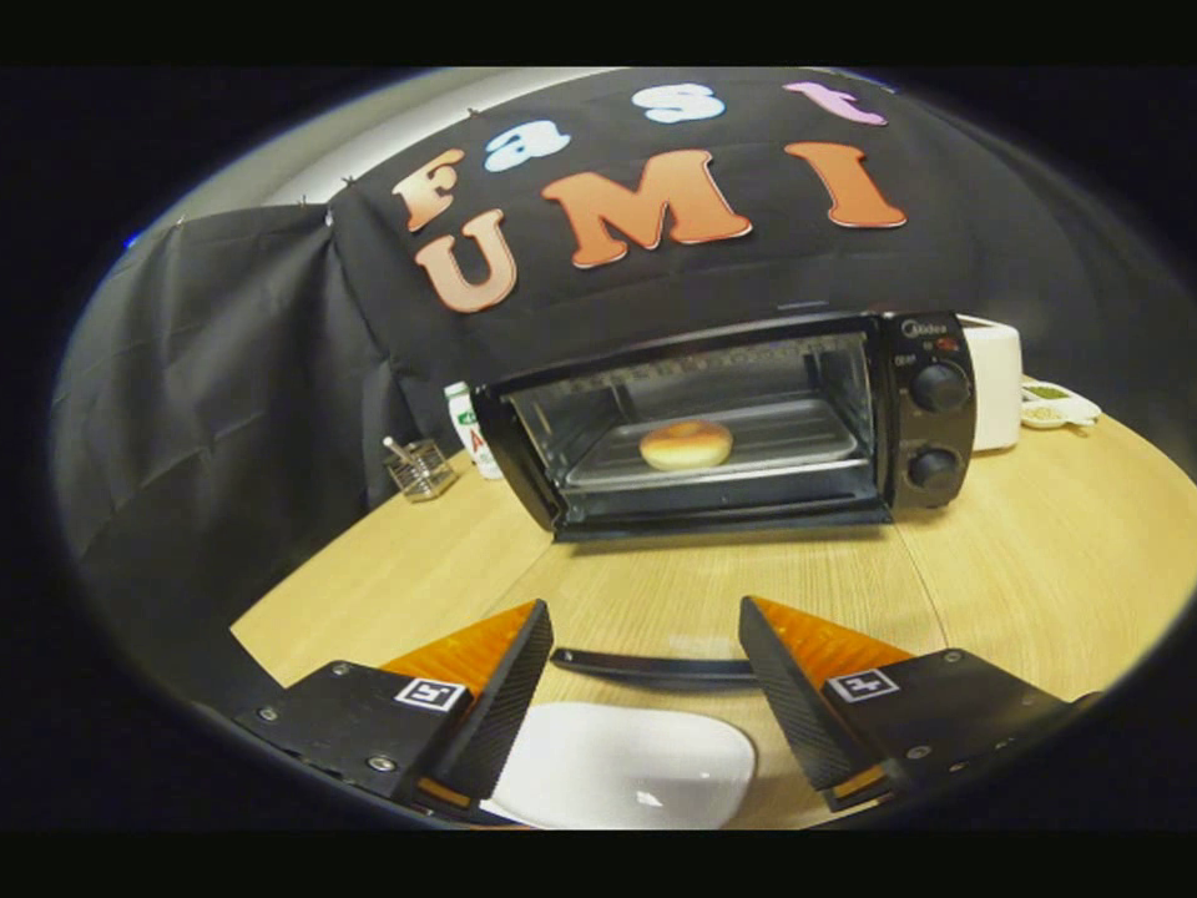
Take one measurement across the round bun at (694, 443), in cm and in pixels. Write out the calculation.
Physical size ≈ 8.1 cm
Opposite edges: (638, 448), (732, 441)
Apparent size = √((732 - 638)² + (448 - 441)²) = 94 px
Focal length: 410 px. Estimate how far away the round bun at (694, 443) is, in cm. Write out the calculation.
Depth = focal length × physical size / apparent size = 410 × 8.1 / 94 = 35.3 cm
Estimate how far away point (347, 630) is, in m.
0.320
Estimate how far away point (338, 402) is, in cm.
90.3
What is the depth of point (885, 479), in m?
0.265
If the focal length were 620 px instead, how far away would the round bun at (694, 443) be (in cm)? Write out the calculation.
Depth = focal length × physical size / apparent size = 620 × 8.1 / 94 = 53.4 cm
